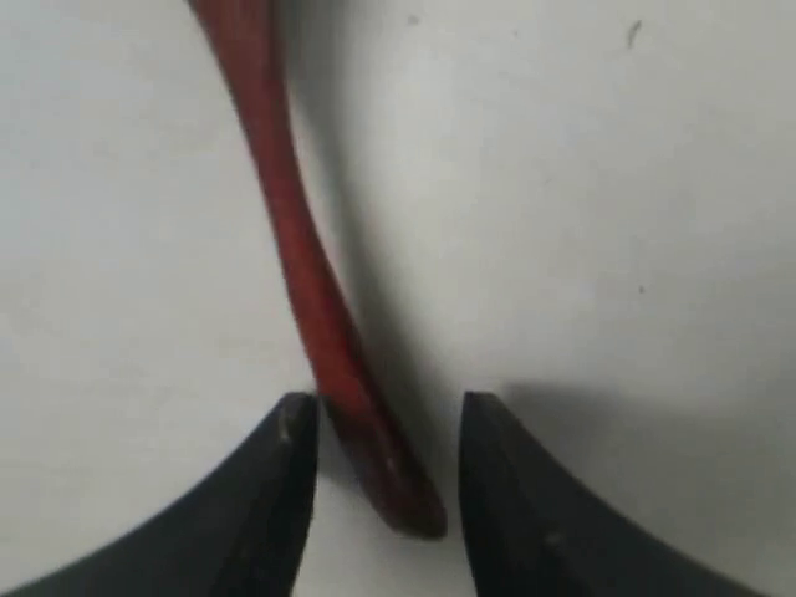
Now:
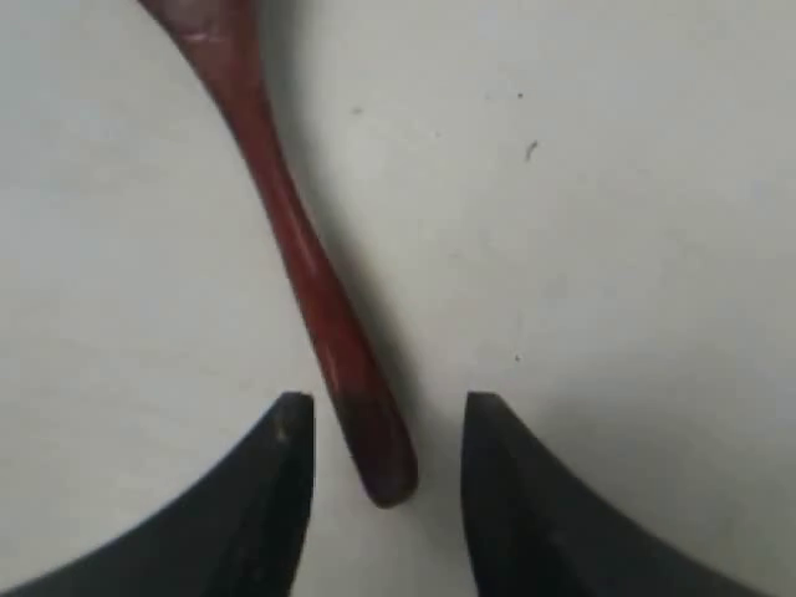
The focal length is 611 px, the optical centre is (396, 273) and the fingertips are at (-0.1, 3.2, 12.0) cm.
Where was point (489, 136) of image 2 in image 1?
[578, 25]
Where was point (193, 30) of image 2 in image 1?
out of view
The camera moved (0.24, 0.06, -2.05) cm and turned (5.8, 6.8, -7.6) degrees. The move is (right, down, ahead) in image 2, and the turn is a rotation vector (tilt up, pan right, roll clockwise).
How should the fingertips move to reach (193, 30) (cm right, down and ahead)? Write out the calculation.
Same point in image 1: out of view, so can't triangulate
Estimated depth ≈ 11.3 cm
Right of the camera = (x - centre x) * depth / focal length = (193 - 396) * 11.3 / 611 = -3.8 cm
Down from the camera = (y - centre y) * depth / focal length = (30 - 273) * 11.3 / 611 = -4.5 cm
Offset = (right, down, depth) - fingertips = (-3.8, -4.5, 11.3) - (-0.1, 3.2, 12.0) = (-3.7, -7.7, -0.7) cm
Would the fingertips close on that exact spot? no
